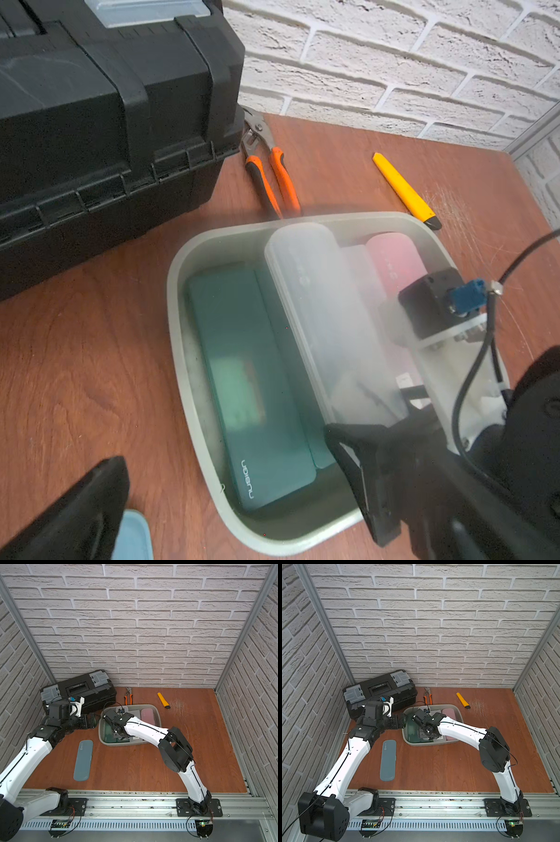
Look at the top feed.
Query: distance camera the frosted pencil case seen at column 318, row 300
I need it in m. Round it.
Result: It's 0.29 metres away.
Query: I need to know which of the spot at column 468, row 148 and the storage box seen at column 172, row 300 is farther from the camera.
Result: The spot at column 468, row 148 is further away.
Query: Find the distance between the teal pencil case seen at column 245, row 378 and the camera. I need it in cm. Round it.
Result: Maybe 29 centimetres.
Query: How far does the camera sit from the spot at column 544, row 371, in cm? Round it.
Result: Maybe 11 centimetres.
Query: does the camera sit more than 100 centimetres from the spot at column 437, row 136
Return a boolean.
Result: false
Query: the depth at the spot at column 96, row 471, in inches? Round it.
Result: 3 inches.
